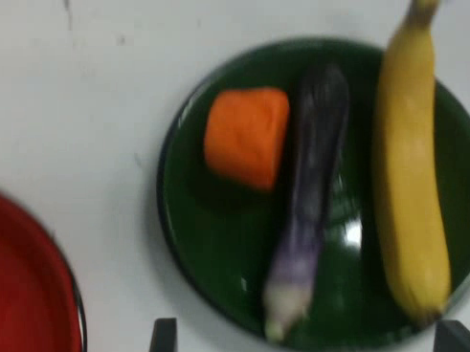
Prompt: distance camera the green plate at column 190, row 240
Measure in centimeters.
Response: 37.9 centimeters

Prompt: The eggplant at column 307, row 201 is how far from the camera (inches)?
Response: 14.1 inches

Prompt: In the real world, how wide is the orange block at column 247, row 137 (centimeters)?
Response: 5.1 centimeters

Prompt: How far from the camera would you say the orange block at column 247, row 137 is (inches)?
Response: 14.6 inches

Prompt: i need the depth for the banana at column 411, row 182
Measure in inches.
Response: 14.0 inches

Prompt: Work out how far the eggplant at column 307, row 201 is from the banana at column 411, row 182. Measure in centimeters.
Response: 6.3 centimeters

